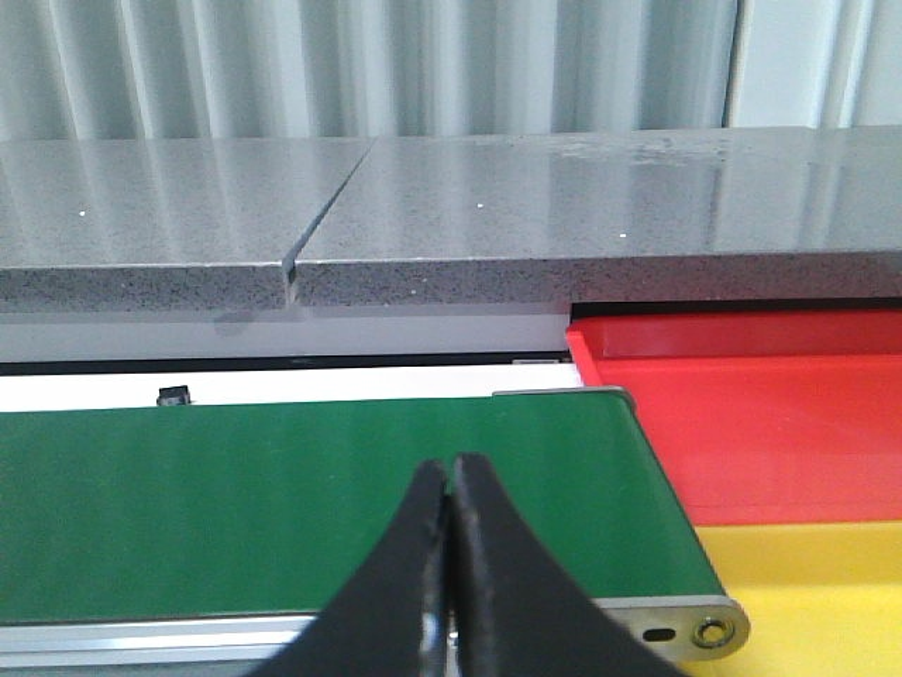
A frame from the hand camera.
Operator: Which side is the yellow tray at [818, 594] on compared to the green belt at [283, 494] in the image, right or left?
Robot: right
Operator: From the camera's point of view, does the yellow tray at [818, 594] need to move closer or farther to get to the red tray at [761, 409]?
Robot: farther
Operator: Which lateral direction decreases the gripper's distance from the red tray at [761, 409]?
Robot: right
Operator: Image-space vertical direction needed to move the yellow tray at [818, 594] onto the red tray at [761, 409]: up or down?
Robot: up
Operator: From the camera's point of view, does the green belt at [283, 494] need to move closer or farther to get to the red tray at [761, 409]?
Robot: farther
